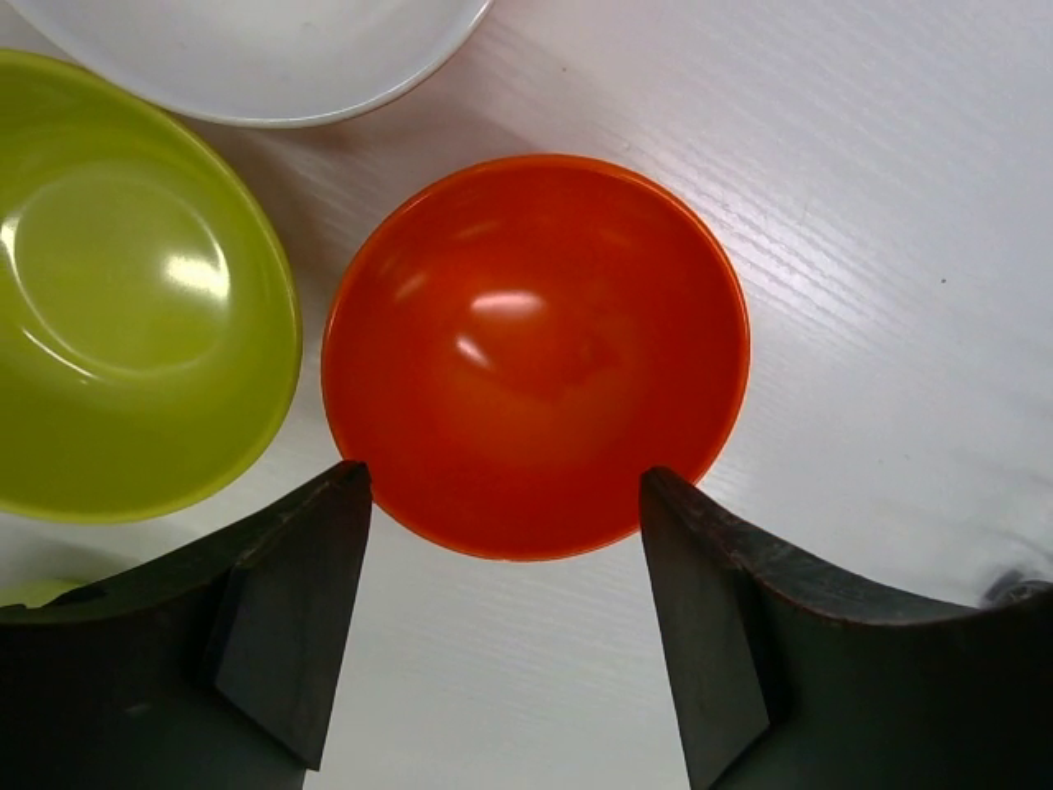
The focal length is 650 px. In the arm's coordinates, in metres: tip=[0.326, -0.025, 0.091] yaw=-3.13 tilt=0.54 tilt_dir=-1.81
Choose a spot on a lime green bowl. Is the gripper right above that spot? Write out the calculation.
Lime green bowl: at (152, 316)
Going straight down, the gripper lands at: (484, 385)
Offset right in the image ≈ -0.100 m
Offset up in the image ≈ 0.025 m
Image right, in the arm's axes = (cos(yaw), sin(yaw)) = (cos(-3.13), sin(-3.13)) = (-1.000, -0.012)
Image up, in the arm's axes = (-sin(yaw), cos(yaw)) = (0.012, -1.000)
Move = offset right × image right + offset up × image up = -0.100 × (-1.000, -0.012) + 0.025 × (0.012, -1.000) = (0.100, -0.024) m
New position = tip + move = (0.326, -0.025) + (0.100, -0.024) = (0.426, -0.049) m
Distance to move = √(0.100² + (-0.024)²) = 0.103 m
Lined up (within 0.02 m)? 0.103 ≥ 0.02, so no
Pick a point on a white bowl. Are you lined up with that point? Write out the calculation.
White bowl: at (224, 61)
Going straight down, the gripper lands at: (484, 385)
Offset right in the image ≈ -0.060 m
Offset up in the image ≈ 0.092 m
Image right, in the arm's axes = (cos(yaw), sin(yaw)) = (cos(-3.13), sin(-3.13)) = (-1.000, -0.012)
Image up, in the arm's axes = (-sin(yaw), cos(yaw)) = (0.012, -1.000)
Move = offset right × image right + offset up × image up = -0.060 × (-1.000, -0.012) + 0.092 × (0.012, -1.000) = (0.061, -0.091) m
New position = tip + move = (0.326, -0.025) + (0.061, -0.091) = (0.387, -0.116) m
Distance to move = √(0.061² + (-0.091)²) = 0.110 m
Lined up (within 0.02 m)? 0.110 ≥ 0.02, so no
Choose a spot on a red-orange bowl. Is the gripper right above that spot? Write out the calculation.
Red-orange bowl: at (535, 344)
Going straight down, the gripper lands at: (484, 385)
Offset right in the image ≈ 0.016 m
Offset up in the image ≈ 0.014 m
Image right, in the arm's axes = (cos(yaw), sin(yaw)) = (cos(-3.13), sin(-3.13)) = (-1.000, -0.012)
Image up, in the arm's axes = (-sin(yaw), cos(yaw)) = (0.012, -1.000)
Move = offset right × image right + offset up × image up = 0.016 × (-1.000, -0.012) + 0.014 × (0.012, -1.000) = (-0.016, -0.014) m
New position = tip + move = (0.326, -0.025) + (-0.016, -0.014) = (0.310, -0.039) m
Distance to move = √((-0.016)² + (-0.014)²) = 0.021 m
Lined up (within 0.02 m)? 0.021 ≥ 0.02, so no
